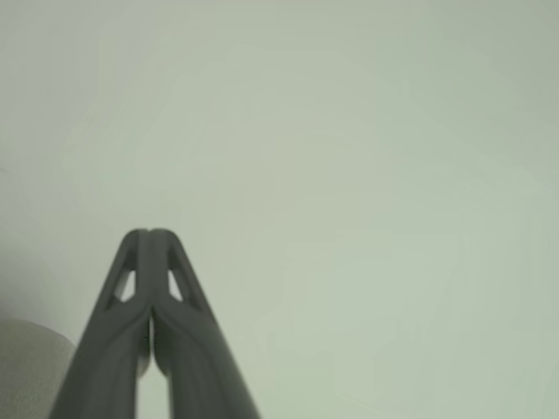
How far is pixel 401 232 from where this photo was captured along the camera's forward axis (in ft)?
1.694

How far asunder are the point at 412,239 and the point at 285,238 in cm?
13.3

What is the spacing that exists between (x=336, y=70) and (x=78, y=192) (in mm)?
280

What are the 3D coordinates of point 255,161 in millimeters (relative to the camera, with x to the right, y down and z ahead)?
(-24, -48, 454)

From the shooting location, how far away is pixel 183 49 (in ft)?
1.286

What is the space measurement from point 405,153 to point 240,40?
0.194 m

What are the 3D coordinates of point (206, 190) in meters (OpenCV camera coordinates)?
(-0.074, -0.020, 0.461)

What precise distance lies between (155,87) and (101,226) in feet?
0.543

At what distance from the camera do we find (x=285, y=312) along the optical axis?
0.550 meters

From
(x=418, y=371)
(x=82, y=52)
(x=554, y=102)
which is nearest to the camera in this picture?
(x=82, y=52)

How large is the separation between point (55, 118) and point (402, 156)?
1.117 ft

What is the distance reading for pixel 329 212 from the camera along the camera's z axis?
0.493 metres

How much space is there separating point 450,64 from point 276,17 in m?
0.160

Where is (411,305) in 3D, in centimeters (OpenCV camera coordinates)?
(14.6, 11.1, 56.7)

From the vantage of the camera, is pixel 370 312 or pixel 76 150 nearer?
pixel 76 150

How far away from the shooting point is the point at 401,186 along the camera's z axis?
1.610ft

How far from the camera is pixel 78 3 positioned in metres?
0.358

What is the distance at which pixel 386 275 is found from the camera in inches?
21.31

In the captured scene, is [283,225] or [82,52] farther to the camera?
[283,225]

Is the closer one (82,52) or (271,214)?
(82,52)

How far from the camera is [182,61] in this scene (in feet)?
1.303

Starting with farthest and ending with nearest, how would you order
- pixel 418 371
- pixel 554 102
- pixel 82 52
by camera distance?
1. pixel 418 371
2. pixel 554 102
3. pixel 82 52

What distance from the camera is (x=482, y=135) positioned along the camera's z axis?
0.477 meters
